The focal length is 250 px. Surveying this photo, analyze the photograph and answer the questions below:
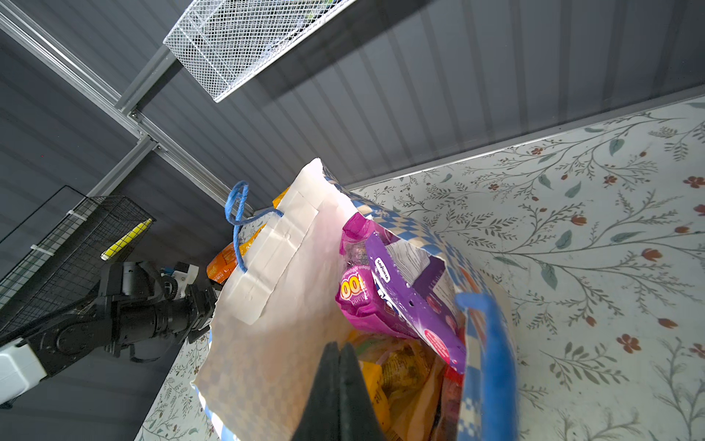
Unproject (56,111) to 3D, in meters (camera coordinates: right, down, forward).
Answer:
(-0.676, -0.232, 0.591)

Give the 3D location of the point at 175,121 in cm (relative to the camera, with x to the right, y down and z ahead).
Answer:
(-46.2, -24.7, 69.8)

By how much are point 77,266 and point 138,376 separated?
306 millimetres

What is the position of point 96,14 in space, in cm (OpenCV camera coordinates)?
(-50.3, -38.9, 51.3)

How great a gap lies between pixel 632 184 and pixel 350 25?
470 millimetres

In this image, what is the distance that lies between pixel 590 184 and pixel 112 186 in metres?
1.00

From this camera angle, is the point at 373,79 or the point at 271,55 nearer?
the point at 271,55

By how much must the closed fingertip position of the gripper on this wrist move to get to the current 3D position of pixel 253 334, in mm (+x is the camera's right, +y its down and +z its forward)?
(-87, 65, 160)

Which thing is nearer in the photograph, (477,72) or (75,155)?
(477,72)

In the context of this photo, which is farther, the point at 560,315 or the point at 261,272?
the point at 560,315

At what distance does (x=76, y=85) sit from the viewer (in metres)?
0.62

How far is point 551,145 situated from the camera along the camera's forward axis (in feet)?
1.41

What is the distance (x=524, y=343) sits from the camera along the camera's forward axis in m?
0.31

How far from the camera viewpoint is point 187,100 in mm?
631

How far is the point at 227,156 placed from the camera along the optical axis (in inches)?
30.00

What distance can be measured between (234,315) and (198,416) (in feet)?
1.50

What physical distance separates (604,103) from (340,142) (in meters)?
0.49

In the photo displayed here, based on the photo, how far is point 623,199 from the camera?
0.33 m

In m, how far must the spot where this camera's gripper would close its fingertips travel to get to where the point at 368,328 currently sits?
0.20

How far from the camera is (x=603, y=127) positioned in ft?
1.30

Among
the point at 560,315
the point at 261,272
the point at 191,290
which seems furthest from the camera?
the point at 191,290

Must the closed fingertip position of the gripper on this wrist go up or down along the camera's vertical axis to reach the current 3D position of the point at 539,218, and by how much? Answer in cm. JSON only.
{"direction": "up", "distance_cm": 4.6}

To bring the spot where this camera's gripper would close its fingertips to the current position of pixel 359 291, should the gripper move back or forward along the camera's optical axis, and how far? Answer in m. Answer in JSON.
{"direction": "forward", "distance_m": 0.182}

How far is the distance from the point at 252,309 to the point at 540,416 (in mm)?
326

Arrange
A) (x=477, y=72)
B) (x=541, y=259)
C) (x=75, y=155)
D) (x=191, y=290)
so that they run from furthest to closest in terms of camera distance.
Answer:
(x=75, y=155) → (x=191, y=290) → (x=477, y=72) → (x=541, y=259)

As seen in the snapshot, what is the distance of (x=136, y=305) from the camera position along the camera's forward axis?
0.42 m

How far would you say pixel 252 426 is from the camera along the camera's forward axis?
0.20m
